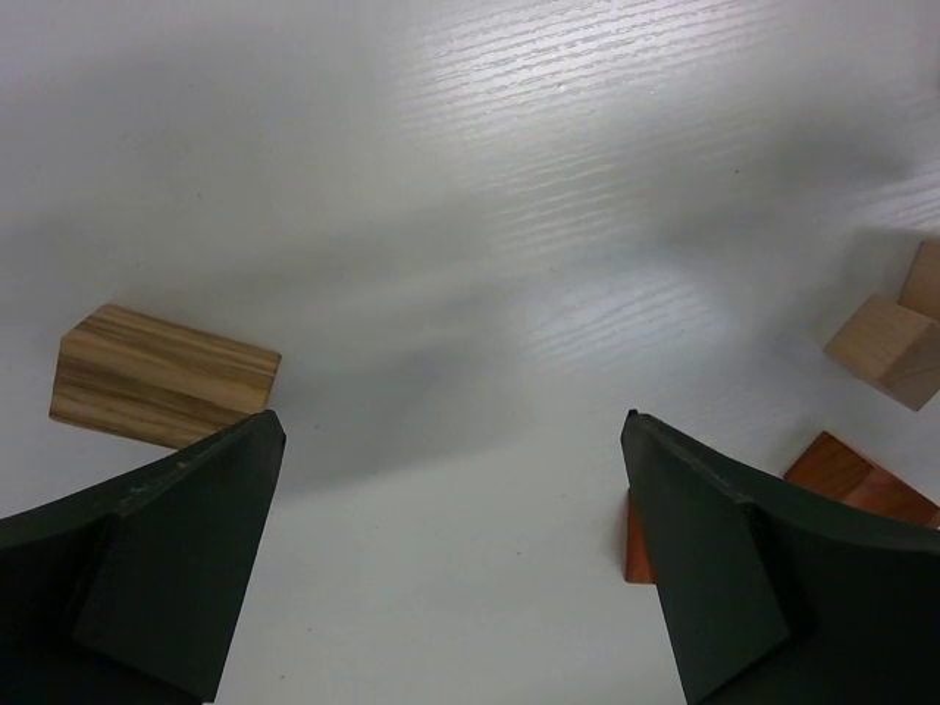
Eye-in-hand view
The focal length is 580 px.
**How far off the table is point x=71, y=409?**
3cm

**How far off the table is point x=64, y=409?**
3cm

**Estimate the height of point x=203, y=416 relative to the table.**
3cm

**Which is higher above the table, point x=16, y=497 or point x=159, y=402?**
point x=159, y=402

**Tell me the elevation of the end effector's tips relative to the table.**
7cm

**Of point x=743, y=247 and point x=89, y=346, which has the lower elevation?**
point x=743, y=247

